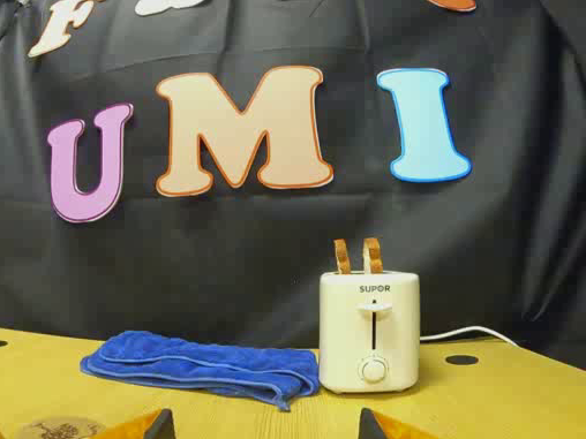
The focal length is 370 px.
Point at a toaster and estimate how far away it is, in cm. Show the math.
Pixel: (370, 332)
Opposite edges: (318, 331), (419, 331)
Apparent size = 419 − 318 = 101 px
Physical size ≈ 12.0 cm
Distance from the camera = focal length × physical size ÷ apparent size = 370 × 12.0 ÷ 101 = 44.0 cm
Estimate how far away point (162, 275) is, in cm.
77.3
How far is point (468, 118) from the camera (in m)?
0.666
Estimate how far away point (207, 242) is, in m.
0.764
